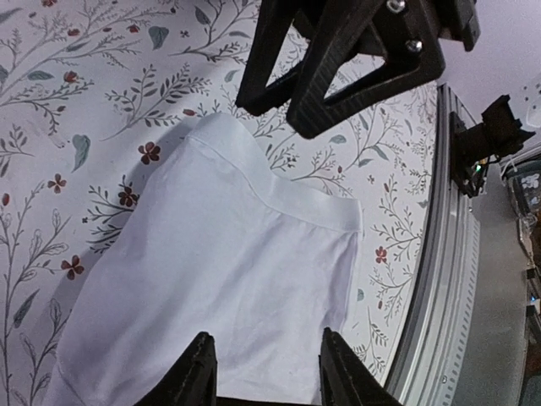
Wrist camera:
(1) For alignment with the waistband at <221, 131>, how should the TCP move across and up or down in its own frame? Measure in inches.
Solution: Left 1.3 inches, up 1.9 inches
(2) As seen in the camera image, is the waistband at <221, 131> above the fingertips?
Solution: Yes
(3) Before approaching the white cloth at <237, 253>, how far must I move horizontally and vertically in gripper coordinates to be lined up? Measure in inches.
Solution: Left 0.8 inches, down 1.0 inches
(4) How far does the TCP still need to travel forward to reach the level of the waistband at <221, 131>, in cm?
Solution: 12.4 centimeters
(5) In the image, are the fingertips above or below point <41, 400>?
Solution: Above
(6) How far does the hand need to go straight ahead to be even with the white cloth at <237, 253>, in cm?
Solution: 9.2 centimeters
